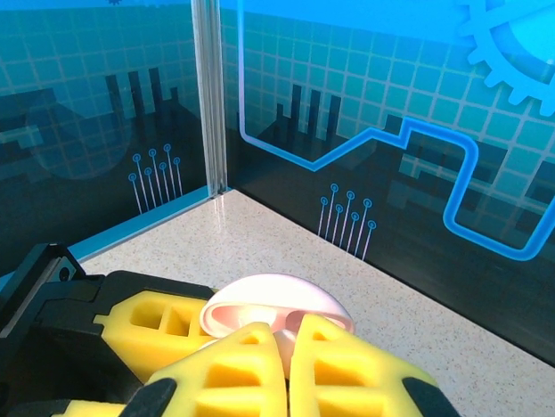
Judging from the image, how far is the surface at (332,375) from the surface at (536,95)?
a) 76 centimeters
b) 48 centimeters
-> b) 48 centimeters
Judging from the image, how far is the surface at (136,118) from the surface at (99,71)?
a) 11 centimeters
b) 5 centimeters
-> a) 11 centimeters
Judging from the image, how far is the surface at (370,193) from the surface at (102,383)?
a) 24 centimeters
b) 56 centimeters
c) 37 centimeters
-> b) 56 centimeters
